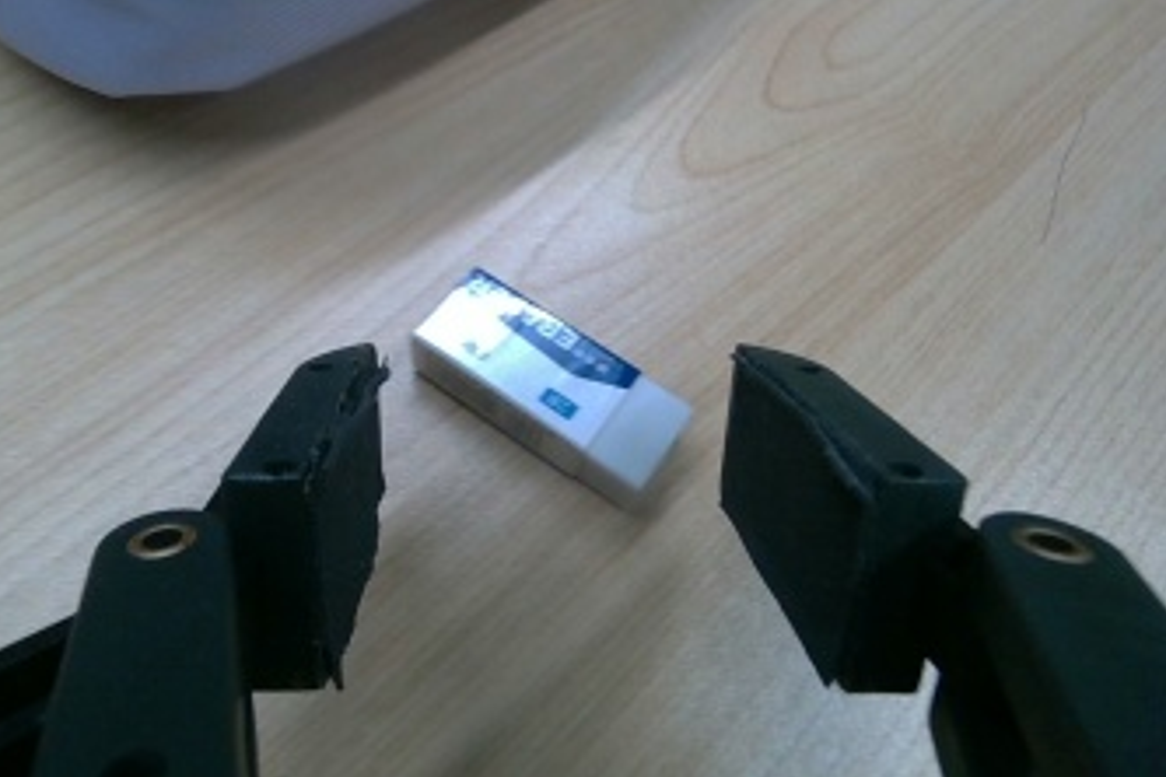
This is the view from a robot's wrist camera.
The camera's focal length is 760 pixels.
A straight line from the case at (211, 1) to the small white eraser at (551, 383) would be 8cm long.
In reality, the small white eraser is 2cm wide.
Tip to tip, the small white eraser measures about 4cm.
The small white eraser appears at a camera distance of 12cm.
